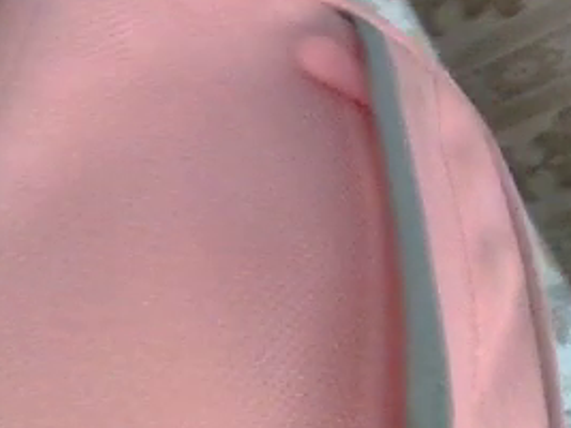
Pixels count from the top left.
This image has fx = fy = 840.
**Depth reading at the point at (561, 11)? (in centimetres) Round it.**
54 cm

**Is the camera closer to the point at (563, 379) than to the point at (516, 135)?**
Yep

**Work out how far the point at (557, 144) is from the camera's viewpoint. (in centimetres) Round it.**
59 cm

**how far is it the point at (557, 144) to the point at (561, 11)
(in centimetres) Round it.**
10 cm

**what is distance between the point at (516, 135) and the point at (563, 379)
(in centimetres) Round it.**
18 cm

